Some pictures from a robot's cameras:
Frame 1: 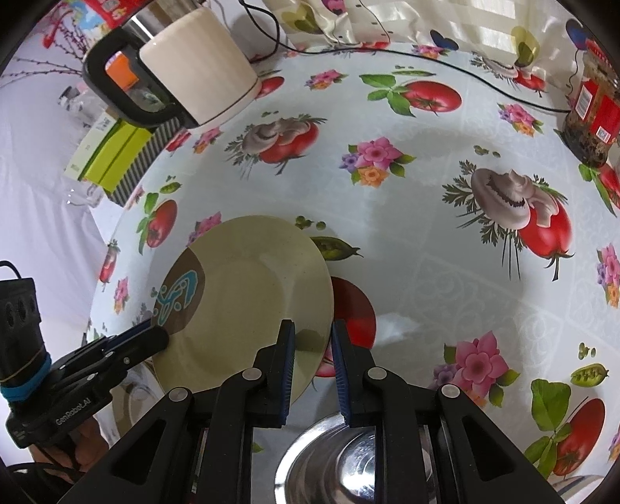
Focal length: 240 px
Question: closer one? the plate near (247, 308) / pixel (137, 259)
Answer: the plate near (247, 308)

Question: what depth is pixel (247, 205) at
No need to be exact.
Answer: 21 centimeters

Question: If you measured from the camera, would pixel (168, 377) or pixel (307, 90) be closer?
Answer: pixel (168, 377)

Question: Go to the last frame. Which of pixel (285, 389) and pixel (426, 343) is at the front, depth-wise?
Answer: pixel (285, 389)

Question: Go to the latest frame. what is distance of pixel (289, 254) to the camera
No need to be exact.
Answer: 15 centimeters

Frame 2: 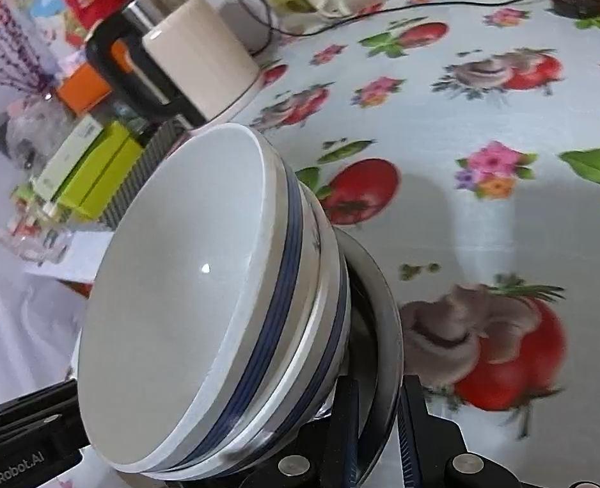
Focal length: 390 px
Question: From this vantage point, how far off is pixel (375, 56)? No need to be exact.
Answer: 43 centimeters

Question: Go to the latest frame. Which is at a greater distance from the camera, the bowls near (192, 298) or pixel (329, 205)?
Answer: pixel (329, 205)

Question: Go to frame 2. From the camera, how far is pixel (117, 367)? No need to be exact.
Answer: 14 centimeters

